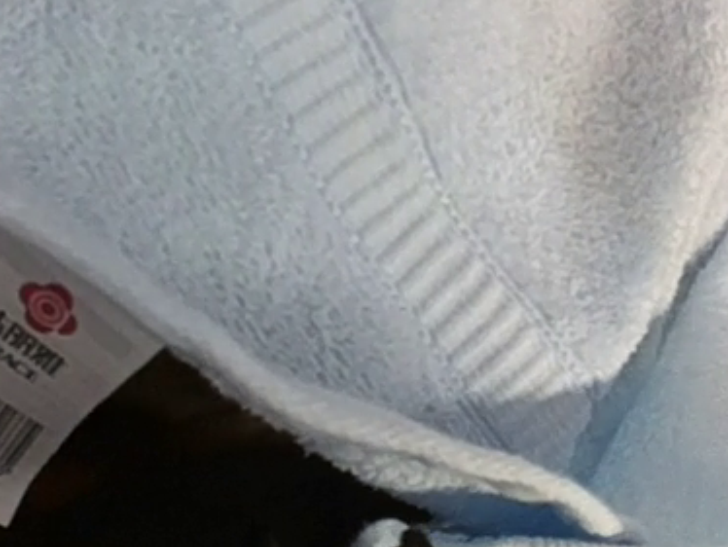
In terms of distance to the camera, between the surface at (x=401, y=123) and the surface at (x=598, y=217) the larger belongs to the surface at (x=598, y=217).
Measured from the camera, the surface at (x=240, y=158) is 102 millimetres away.
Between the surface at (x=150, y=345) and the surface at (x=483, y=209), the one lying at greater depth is the surface at (x=483, y=209).
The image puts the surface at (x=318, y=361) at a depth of 115 millimetres.
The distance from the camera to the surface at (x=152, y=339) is 101 millimetres.
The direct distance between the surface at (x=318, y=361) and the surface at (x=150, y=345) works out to 30 millimetres.
